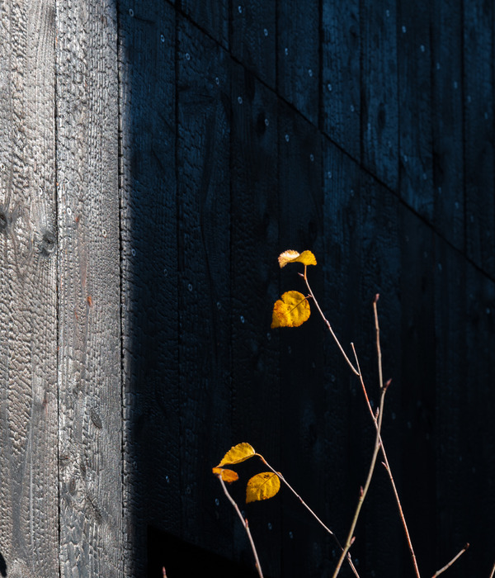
1. Using depth, how far is the yellow leaf seen at (290, 310) from the spot at pixel (14, 310) in meters?
0.32 meters
2. What depth does the camera see the spot at pixel (14, 310) at in meters?
1.40 meters
3. The spot at pixel (398, 370) — depth in meters?
2.00 meters
4. Which has the larger distance to the camera, the yellow leaf seen at (290, 310) or the spot at pixel (295, 142)?
the spot at pixel (295, 142)
5. Estimate how far from the lens the spot at pixel (181, 159) is. Give it in meters.
1.62 meters
